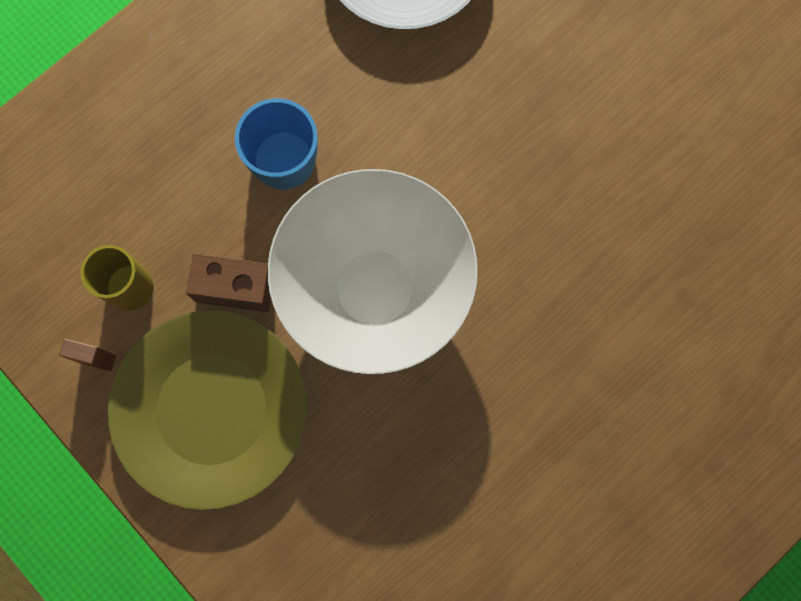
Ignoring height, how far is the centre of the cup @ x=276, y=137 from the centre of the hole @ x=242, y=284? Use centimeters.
12.9 cm
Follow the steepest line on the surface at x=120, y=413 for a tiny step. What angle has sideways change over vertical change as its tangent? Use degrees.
63 degrees
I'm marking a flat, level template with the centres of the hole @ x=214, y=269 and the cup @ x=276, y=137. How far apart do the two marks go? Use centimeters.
12.4 cm
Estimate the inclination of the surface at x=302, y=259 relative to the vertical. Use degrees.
35 degrees
